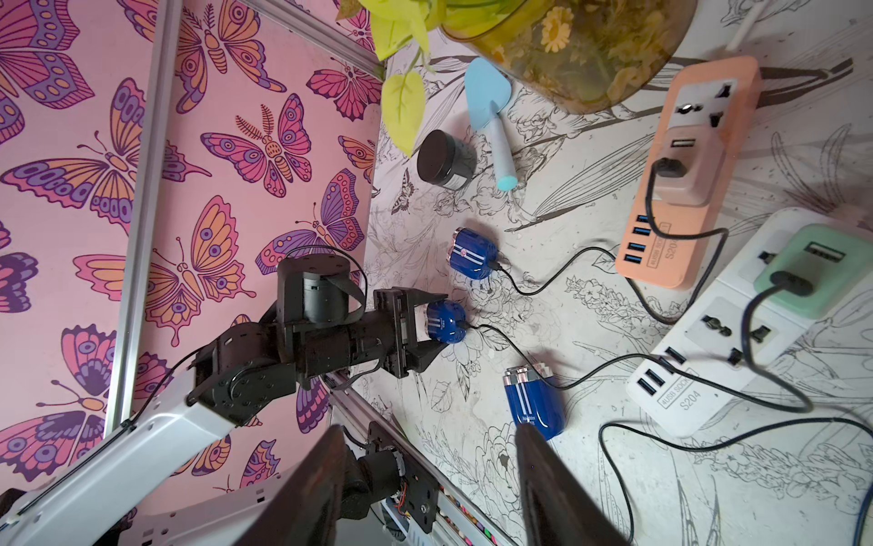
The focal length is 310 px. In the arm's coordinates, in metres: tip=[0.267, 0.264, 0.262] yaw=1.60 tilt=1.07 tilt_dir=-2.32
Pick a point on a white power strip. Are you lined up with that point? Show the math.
White power strip: at (680, 402)
Spot straight below the gripper: (668, 381)
Gap right in the picture ≈ 0.006 m
Gap up in the picture ≈ -0.013 m
Picture right, in the arm's axes = (cos(yaw), sin(yaw)) = (cos(1.60), sin(1.60)) = (-0.029, 1.000)
Picture up, in the arm's axes = (-sin(yaw), cos(yaw)) = (-1.000, -0.029)
Move = gap right · picture right + gap up · picture up = 0.006 · (-0.029, 1.000) + (-0.013) · (-1.000, -0.029) = (0.013, 0.006) m
Target = tip + move = (0.267, 0.264) + (0.013, 0.006) = (0.280, 0.270) m
Length of the move = √(0.013² + 0.006²) = 0.014 m
Lined up (within 0.02 m)? 0.014 < 0.02, so yes
